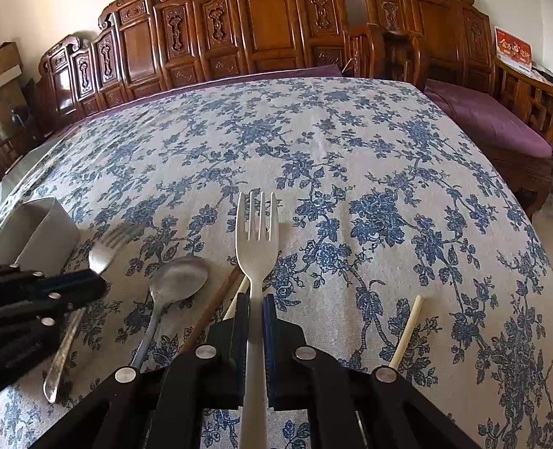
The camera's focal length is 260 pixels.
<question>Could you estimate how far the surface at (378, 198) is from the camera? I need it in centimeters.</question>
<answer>22.2 centimeters</answer>
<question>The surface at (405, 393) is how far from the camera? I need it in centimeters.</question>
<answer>5.6 centimeters</answer>
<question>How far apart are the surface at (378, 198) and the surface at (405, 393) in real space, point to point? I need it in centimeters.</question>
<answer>18.9 centimeters</answer>
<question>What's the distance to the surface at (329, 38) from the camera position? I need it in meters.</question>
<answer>0.925 meters</answer>
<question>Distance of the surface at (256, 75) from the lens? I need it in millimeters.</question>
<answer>995 millimeters</answer>
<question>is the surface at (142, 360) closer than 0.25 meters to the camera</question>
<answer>yes</answer>
